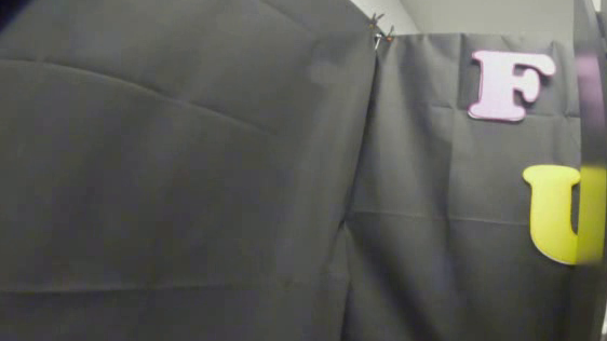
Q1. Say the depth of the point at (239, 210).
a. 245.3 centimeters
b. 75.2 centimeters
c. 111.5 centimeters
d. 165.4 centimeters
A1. b

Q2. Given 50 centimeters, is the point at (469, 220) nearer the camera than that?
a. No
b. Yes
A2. a

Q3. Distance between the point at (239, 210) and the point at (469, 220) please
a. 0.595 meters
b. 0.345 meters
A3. a

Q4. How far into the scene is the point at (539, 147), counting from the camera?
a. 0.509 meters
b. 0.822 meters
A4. b

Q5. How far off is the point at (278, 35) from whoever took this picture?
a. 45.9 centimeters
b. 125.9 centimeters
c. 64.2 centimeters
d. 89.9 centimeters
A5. d

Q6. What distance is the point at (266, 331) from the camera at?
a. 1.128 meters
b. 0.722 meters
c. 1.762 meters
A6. b

